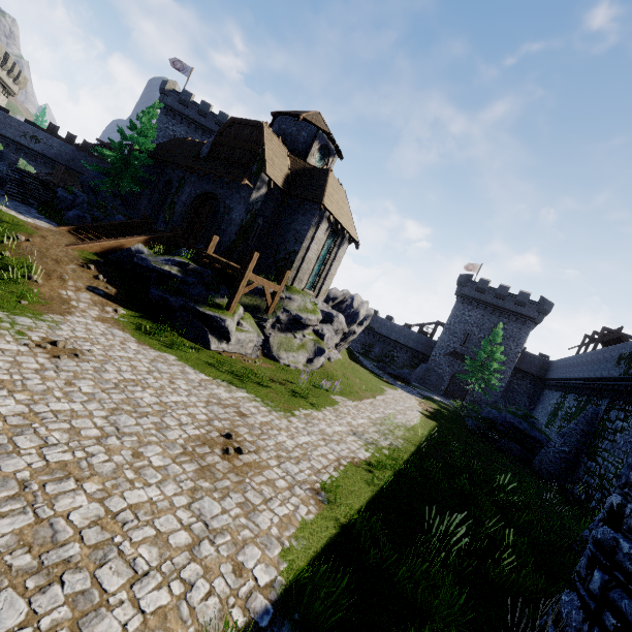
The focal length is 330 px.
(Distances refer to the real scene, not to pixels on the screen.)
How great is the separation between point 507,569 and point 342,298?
70.0 feet

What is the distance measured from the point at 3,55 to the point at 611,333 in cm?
7376

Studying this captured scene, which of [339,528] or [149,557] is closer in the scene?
[149,557]

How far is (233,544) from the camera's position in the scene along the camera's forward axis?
5.22 meters

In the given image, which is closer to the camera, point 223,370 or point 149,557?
point 149,557

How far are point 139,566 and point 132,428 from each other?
3158 millimetres

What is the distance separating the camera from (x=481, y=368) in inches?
1455

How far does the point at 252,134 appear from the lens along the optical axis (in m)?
21.2

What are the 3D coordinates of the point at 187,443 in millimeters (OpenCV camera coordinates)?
(-2793, 2766, 7217)

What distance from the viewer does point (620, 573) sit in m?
5.35

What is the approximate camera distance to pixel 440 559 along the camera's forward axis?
25.6 ft

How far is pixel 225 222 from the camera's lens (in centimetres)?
2084

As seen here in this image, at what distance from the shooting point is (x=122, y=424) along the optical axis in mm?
6834

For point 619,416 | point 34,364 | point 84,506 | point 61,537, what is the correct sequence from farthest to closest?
point 619,416 > point 34,364 > point 84,506 > point 61,537

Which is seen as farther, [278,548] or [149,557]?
[278,548]

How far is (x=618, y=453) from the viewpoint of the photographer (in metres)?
16.9

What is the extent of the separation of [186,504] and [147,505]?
2.07ft

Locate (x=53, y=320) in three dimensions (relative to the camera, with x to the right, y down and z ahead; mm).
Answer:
(-8295, 139, 10483)

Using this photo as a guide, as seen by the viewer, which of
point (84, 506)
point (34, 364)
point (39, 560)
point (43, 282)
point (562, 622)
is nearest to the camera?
point (39, 560)

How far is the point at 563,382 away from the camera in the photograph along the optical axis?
32.5 m

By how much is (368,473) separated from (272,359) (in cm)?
970

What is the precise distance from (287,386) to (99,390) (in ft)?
27.1

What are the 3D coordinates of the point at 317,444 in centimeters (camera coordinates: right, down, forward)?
(5, 396, 1022)
